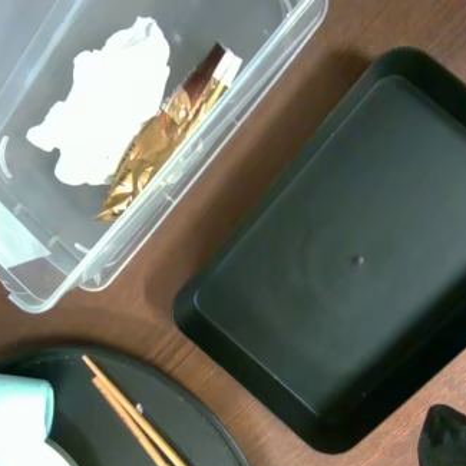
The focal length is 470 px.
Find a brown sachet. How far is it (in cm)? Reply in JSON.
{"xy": [164, 134], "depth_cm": 37.4}
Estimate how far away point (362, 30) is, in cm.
35.8
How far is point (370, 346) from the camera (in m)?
0.39
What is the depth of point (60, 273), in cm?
39.6
